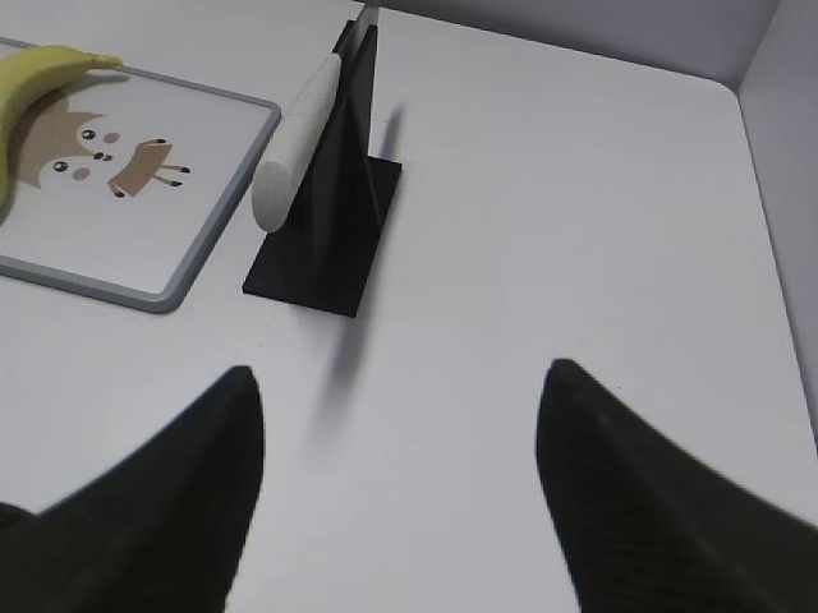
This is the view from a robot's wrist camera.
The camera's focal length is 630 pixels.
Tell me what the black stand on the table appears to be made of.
The black stand looks like it is made of thin sheet metal or rigid plastic.
On which side, left or right, of the fingers is the spot seen at (326, 211)?
Left
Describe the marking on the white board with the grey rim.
The board is printed with a brown cartoon animal that has a face with rosy cheeks and a small body.
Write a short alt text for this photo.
A robot gripper's dark fingers frame a white table holding a black stand with a pale rounded object on it, beside a yellow banana on a grey-rimmed board.
